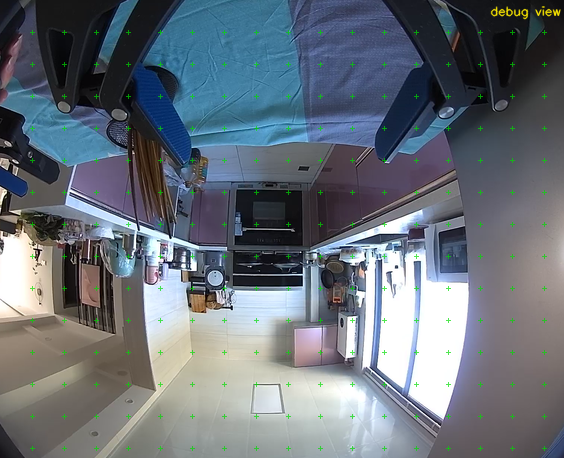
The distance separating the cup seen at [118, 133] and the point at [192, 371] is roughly 2.78 m.
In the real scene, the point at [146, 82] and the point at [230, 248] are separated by 2.40 m, point to point.
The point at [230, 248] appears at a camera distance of 2.40 m.
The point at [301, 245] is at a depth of 2.46 m.
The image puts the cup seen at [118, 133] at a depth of 0.25 m.
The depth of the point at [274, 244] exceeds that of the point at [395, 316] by 0.61 m.
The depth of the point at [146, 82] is 0.06 m.
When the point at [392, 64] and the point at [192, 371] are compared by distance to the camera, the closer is the point at [392, 64].
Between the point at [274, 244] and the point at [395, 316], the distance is 1.45 m.
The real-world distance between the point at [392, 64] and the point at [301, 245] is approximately 2.28 m.
